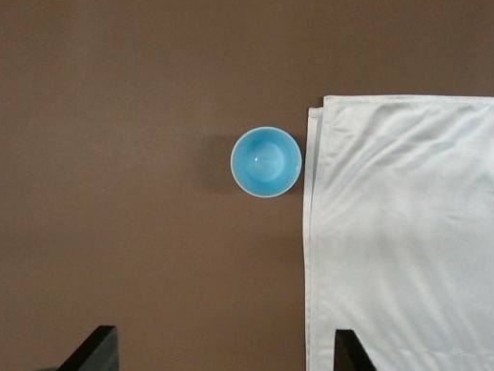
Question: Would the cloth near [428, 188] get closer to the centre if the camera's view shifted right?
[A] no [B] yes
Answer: [B]

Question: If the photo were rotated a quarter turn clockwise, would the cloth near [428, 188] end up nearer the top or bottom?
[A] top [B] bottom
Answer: [B]

